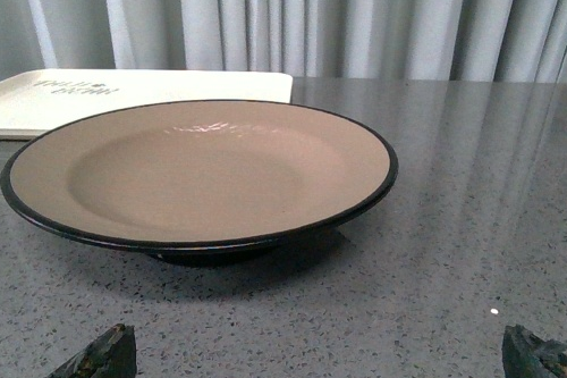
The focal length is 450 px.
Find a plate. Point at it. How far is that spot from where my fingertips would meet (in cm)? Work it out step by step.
Where the fingertips would meet: at (307, 338), depth ≈ 10.0 cm
Plate: at (197, 179), depth ≈ 30.8 cm
Forward = object depth − fingertip depth = 30.8 − 10.0 = 20.8 cm
Right of the fingertips ≈ -5.9 cm
Down from the fingertips ≈ -6.1 cm
Straight-line distance = √(forward² + right² + down²) = √(20.8² + (-5.9)² + (-6.1)²) = 22.5 cm
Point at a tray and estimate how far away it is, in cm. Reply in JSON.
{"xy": [31, 103], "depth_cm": 53.5}
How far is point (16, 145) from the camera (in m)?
0.422
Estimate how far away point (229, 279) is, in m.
0.239
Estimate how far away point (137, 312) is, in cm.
21.6
